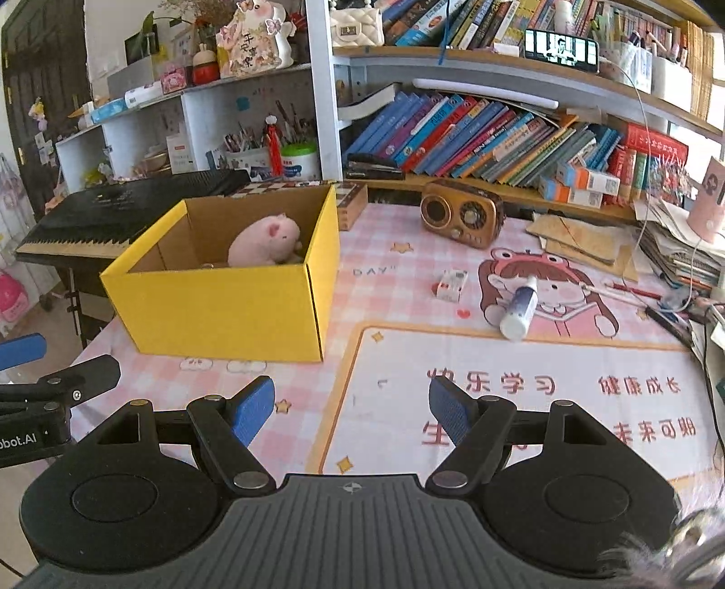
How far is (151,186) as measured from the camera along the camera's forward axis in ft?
2.53

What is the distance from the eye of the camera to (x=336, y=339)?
0.37 meters

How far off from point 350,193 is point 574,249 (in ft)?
1.40

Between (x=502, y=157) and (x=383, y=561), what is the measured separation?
0.77 meters

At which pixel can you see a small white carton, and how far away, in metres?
[451,284], 0.417 metres

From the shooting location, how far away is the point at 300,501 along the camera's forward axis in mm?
51

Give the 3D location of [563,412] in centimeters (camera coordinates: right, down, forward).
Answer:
(5.8, 3.0, 7.5)

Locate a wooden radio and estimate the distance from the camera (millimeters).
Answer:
(462, 213), 502 millimeters

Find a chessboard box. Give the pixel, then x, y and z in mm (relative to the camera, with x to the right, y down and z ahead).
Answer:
(349, 200), at (-2, -181, 588)

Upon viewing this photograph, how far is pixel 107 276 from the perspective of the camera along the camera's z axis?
0.29 m

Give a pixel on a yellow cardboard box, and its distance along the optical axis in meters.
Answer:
(222, 308), 0.305 meters

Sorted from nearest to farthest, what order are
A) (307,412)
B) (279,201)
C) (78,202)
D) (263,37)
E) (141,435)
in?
(141,435)
(307,412)
(279,201)
(263,37)
(78,202)

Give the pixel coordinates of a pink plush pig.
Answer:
(265, 240)

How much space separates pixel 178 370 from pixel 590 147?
33.84 inches

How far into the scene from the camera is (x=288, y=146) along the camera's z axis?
776mm

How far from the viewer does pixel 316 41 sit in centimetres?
50.6

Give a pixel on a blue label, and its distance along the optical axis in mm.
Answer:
(521, 308), 346 mm

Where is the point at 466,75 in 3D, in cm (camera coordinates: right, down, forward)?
(26.7, -52.0, 62.0)

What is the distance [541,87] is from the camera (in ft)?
1.89

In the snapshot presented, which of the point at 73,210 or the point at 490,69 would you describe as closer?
the point at 490,69

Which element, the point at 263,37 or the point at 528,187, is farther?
the point at 528,187

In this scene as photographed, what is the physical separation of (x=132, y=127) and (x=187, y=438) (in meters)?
1.29

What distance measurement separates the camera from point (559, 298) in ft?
1.34
